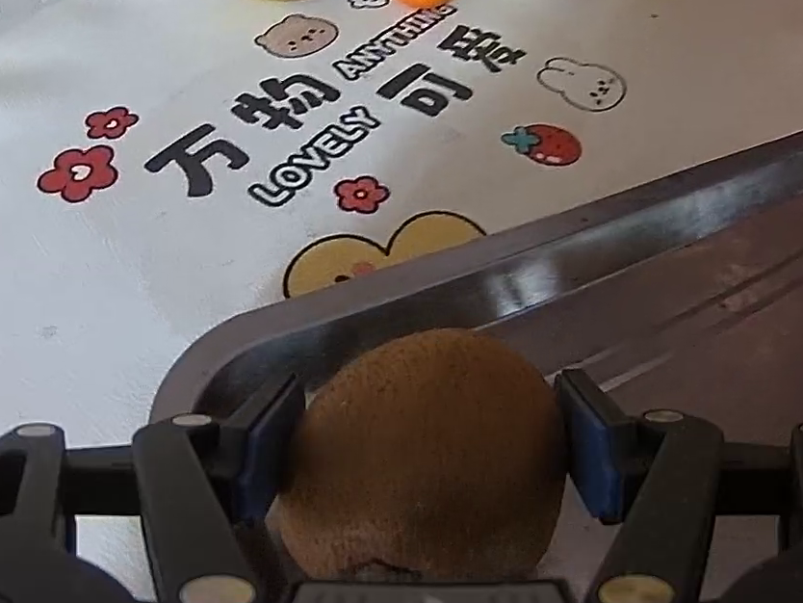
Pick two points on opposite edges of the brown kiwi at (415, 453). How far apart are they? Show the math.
Physical span ≈ 5.1 cm
Edge pixels: (289, 453), (565, 455)
Span in the image = √((565 − 289)² + (455 − 453)²) = 276 px
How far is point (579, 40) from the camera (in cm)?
34.7
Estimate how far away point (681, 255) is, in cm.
23.8
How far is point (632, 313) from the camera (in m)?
0.218
